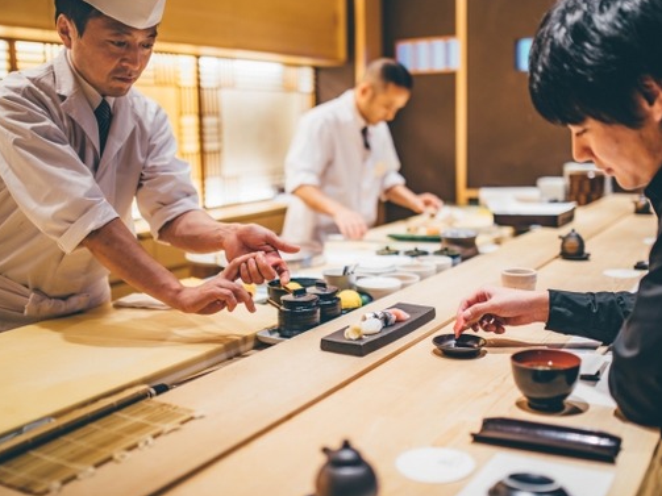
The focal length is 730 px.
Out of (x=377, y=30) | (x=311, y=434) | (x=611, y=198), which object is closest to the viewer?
(x=311, y=434)

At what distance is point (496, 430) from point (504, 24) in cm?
550

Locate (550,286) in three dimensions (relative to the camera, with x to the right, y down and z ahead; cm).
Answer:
(79, 14, 261)

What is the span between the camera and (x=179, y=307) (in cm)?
212

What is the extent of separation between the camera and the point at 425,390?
162 cm

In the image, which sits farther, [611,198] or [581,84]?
[611,198]

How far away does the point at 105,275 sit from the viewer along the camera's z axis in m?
2.63

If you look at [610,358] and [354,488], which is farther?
[610,358]

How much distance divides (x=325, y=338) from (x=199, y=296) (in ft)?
1.38

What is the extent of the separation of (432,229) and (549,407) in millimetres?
2528

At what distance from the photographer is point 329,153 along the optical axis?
483 centimetres

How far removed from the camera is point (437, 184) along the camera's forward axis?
675cm

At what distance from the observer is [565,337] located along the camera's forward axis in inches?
79.4

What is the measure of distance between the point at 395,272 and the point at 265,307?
0.62 m

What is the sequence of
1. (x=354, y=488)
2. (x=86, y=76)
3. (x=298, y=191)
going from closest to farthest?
(x=354, y=488) → (x=86, y=76) → (x=298, y=191)

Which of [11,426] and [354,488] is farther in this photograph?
[11,426]

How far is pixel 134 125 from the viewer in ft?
8.34

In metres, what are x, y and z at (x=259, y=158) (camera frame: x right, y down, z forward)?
(-0.63, -0.79, 6.47)

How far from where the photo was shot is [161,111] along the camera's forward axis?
2710 mm

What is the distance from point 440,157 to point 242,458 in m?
5.63

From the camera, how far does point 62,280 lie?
2436 mm

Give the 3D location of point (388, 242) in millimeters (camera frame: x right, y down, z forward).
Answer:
(305, -28, 3857)

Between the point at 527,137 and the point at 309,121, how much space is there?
2392 millimetres
